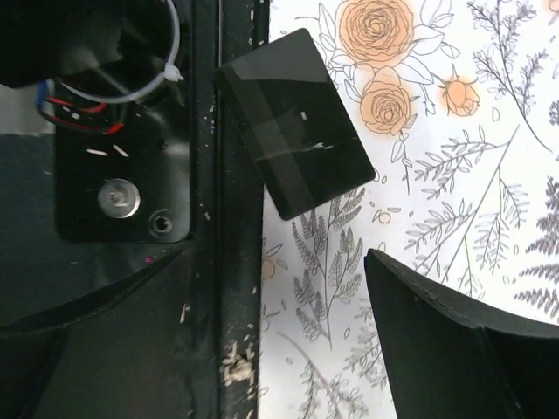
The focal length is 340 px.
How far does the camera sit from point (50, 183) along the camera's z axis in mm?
175

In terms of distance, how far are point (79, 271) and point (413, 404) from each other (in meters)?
0.166

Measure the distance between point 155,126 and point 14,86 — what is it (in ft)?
0.235

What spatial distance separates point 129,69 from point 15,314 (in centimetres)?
14.1

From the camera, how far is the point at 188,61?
17.0 cm

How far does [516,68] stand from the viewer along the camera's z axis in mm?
175

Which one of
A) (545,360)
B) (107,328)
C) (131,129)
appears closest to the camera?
(545,360)

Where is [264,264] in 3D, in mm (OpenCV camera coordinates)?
(-8, 27, 178)

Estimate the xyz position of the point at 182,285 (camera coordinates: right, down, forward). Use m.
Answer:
(-0.039, 0.029, 0.138)

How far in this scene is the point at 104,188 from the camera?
0.172 m

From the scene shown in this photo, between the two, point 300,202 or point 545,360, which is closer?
point 545,360

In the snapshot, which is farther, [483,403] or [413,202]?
[413,202]

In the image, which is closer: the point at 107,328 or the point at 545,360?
the point at 545,360

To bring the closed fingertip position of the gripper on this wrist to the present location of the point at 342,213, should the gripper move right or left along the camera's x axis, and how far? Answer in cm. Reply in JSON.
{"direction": "right", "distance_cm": 3.4}

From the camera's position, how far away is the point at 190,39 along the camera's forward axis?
0.172 metres

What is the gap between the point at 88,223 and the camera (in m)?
0.174

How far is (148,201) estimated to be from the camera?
173 millimetres

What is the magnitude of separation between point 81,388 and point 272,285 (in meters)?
0.115

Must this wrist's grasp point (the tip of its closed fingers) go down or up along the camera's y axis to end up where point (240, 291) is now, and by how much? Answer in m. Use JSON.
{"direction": "down", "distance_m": 0.022}

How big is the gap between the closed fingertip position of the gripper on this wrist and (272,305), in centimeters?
4.1

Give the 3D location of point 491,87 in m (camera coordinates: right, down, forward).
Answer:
(0.110, -0.065, 0.176)

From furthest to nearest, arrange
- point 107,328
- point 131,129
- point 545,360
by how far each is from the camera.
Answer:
point 131,129 > point 107,328 > point 545,360

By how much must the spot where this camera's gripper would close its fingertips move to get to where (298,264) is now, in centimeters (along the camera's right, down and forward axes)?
(1.1, 0.7, 2.9)

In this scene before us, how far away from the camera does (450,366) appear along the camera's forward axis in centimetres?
7.6

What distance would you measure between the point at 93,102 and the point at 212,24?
0.073 metres

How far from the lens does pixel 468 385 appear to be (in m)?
0.069

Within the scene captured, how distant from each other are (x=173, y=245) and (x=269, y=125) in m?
0.079
